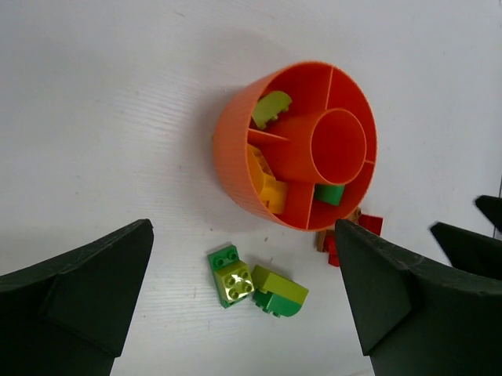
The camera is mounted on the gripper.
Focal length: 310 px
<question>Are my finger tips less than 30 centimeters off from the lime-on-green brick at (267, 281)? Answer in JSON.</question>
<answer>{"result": true}</answer>
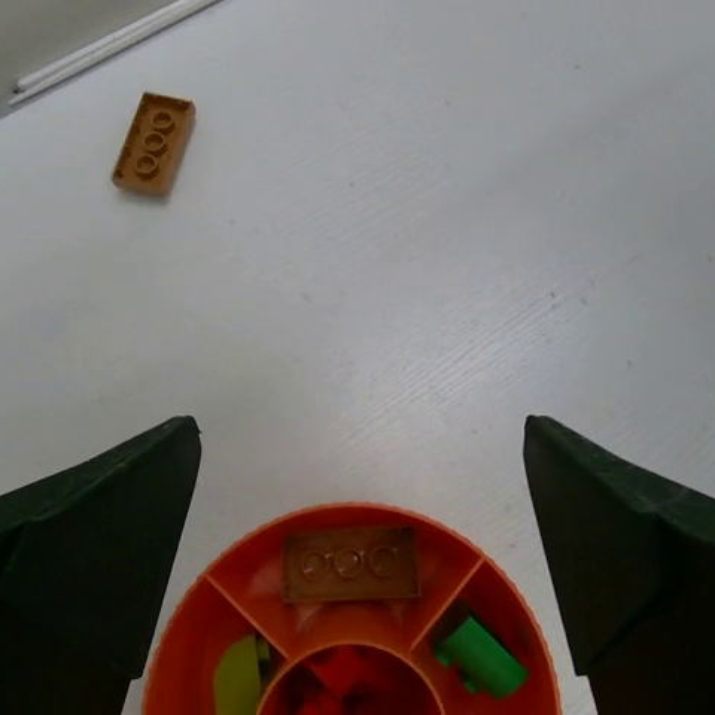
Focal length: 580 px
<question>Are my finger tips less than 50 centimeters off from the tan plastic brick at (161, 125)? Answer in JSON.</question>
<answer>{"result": true}</answer>
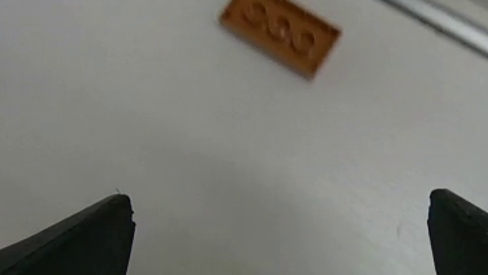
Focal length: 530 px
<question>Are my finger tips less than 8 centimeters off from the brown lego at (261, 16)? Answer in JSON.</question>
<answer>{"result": false}</answer>
